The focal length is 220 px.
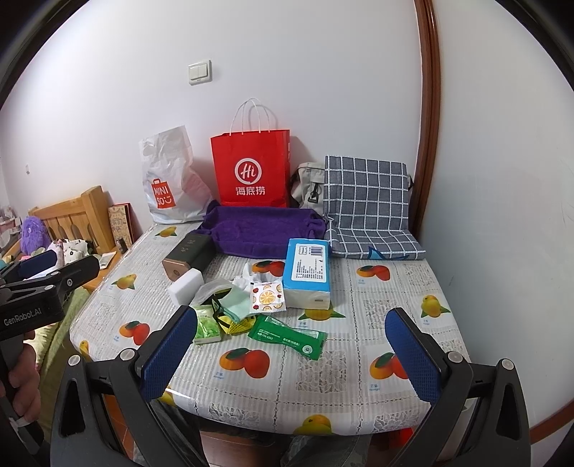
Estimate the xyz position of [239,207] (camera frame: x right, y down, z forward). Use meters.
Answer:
(-0.170, -0.122, 0.707)

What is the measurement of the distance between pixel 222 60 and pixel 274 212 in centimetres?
58.4

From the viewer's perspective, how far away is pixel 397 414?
22.7 centimetres

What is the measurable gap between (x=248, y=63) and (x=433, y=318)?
0.894m

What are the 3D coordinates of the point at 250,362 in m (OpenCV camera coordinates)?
(-0.068, 0.192, 0.320)

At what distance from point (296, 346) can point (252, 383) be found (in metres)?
0.096

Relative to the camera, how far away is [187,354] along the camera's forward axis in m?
0.322

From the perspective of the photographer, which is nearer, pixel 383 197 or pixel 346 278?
pixel 346 278

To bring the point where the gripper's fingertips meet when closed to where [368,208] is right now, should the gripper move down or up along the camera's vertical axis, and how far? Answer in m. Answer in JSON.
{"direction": "up", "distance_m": 0.141}

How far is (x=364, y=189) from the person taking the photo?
0.601 meters

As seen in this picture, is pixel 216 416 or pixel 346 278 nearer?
pixel 216 416

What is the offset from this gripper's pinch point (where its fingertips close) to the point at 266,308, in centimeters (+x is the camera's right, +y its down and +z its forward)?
(-4.6, 7.5, 24.6)

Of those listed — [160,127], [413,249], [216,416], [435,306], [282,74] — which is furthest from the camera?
[160,127]

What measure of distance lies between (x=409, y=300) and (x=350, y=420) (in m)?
0.285

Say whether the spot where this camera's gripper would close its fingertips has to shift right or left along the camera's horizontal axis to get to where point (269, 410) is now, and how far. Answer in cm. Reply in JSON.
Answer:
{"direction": "left", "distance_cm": 3.2}

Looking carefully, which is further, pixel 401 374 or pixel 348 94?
pixel 348 94

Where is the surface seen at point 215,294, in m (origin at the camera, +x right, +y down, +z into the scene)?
(-0.147, 0.095, 0.401)

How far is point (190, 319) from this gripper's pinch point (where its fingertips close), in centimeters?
6.0

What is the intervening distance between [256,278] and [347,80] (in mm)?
673

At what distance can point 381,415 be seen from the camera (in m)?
0.231

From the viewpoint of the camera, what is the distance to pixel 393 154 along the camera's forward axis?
0.694m

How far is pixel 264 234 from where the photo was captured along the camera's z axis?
0.632m

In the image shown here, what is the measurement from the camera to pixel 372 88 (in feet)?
1.874

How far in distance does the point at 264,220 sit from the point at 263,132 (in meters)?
0.272

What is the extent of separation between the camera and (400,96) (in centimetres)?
57.0

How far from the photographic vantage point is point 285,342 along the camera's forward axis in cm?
34.1

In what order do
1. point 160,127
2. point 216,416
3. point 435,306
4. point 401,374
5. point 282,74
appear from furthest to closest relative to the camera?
point 160,127, point 282,74, point 435,306, point 401,374, point 216,416
